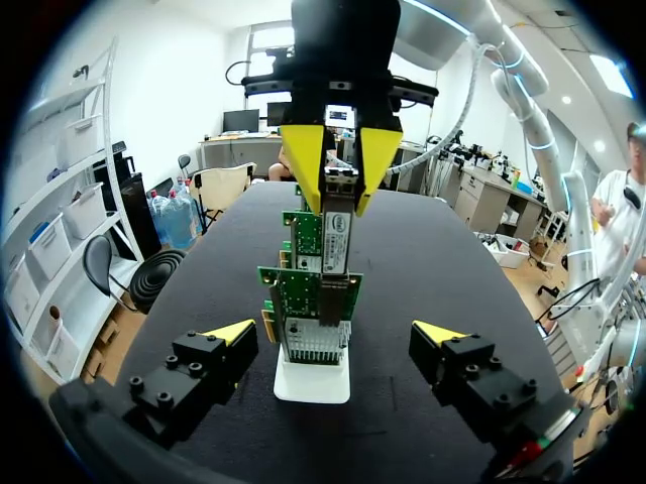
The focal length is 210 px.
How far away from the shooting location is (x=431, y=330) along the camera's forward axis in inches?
3.56

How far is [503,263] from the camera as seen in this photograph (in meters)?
1.59

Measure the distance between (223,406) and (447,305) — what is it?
34.6 centimetres

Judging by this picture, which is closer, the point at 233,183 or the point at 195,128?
the point at 233,183

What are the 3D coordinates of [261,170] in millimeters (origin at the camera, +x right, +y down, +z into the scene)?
(-1034, -1106, 2846)

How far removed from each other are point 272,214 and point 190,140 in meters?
2.54

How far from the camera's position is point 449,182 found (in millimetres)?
2094

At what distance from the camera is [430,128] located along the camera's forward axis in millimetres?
2479

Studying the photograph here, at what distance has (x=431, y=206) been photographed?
0.64 m

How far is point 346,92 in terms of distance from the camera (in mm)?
130

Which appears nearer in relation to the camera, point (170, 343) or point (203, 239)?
point (170, 343)

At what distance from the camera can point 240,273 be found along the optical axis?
1.063ft

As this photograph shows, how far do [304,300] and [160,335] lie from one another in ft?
0.79

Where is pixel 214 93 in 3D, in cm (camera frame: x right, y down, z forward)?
(-168.1, -218.2, 207.3)

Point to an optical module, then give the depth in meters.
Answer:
[335,216], 0.112 meters

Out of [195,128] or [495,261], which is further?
[195,128]

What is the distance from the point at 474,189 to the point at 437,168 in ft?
2.75

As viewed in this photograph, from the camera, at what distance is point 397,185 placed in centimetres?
271.0
